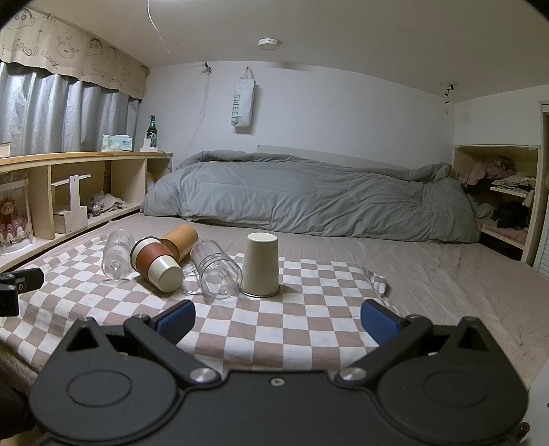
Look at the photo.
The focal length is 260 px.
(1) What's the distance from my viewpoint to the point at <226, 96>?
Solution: I'd estimate 1.411 m.
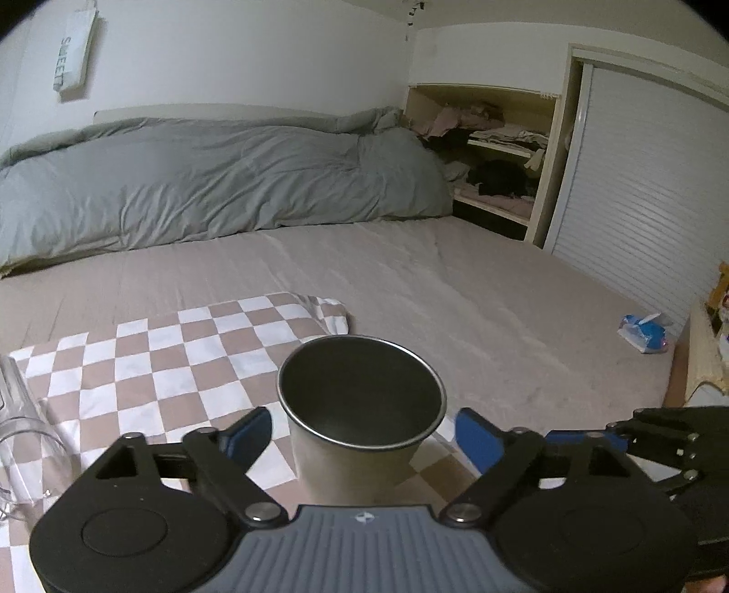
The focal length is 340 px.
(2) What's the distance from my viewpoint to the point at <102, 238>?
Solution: I'd estimate 0.654 m.
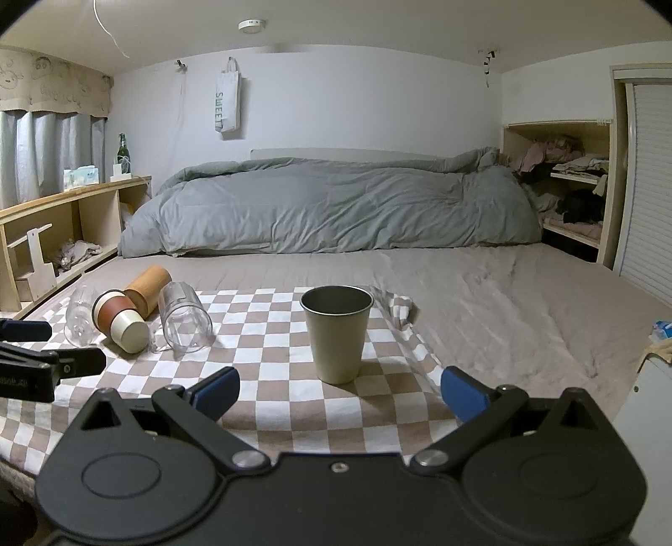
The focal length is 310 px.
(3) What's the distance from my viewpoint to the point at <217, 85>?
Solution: I'd estimate 1.145 m.
